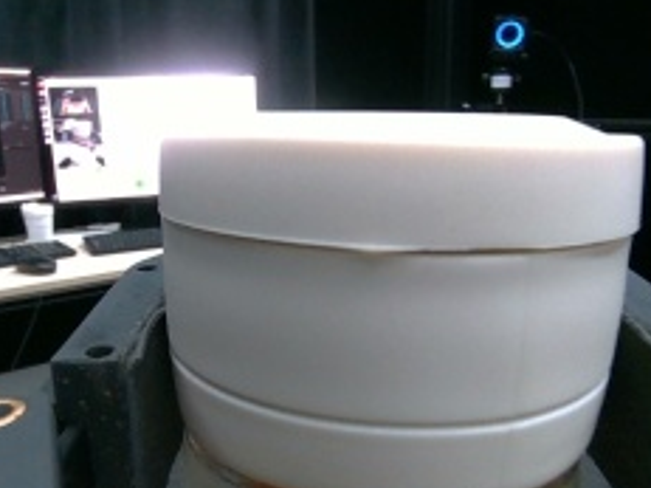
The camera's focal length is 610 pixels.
which is nearer, the jar at (x=404, y=331) or the point at (x=4, y=156)
The jar at (x=404, y=331).

which is nearer, the point at (x=18, y=283) or the point at (x=542, y=458)
The point at (x=542, y=458).

which is nearer, the point at (x=612, y=430) or the point at (x=649, y=18)
The point at (x=612, y=430).

From the camera, how far is the point at (x=252, y=441)?
Approx. 6.8 centimetres.

